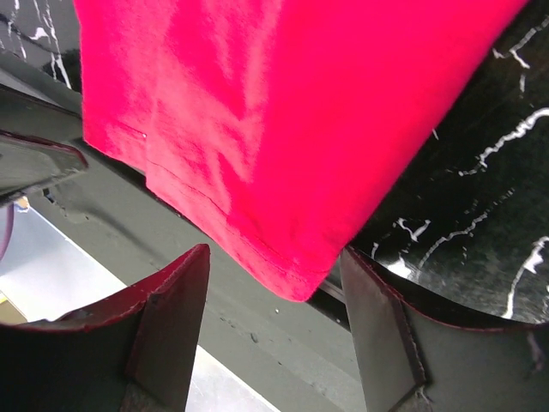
What is the distance between the point at column 21, row 101 and the point at column 420, row 136, measured point to point, in mm? No need to be exact.
Answer: 204 mm
Give me the range from the camera to the point at column 21, row 101. Use mm. No need to be exact.
Answer: 181 mm
How far from the point at column 117, row 305 is the point at column 413, row 302, in mm? No need to be exact.
Answer: 74 mm
Which of these is closer to the viewer: the point at column 420, row 136 or the point at column 117, row 305?
Answer: The point at column 117, row 305
Distance of the point at column 43, row 255 from the lens, in mm? No need to be exact.
Answer: 397 mm
The point at column 64, row 281 or the point at column 499, row 172, which one's closer?
Answer: The point at column 499, row 172
Give me the range from the camera to the point at column 413, row 302. Use mm. No need to be exact.
Answer: 84 mm
Compute the norm of the vector from the point at column 43, row 255 to the point at column 499, row 172. Use mm. No need to be exact.
Answer: 461 mm
